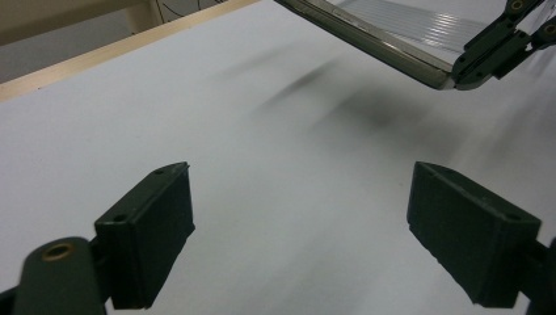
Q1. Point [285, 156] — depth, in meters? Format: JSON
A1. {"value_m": 0.23}

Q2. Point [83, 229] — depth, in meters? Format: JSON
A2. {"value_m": 0.19}

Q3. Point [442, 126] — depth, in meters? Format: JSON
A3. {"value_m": 0.25}

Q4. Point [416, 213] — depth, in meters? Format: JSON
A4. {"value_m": 0.10}

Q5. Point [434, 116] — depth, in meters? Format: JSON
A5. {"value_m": 0.26}

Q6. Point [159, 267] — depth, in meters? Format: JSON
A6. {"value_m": 0.07}

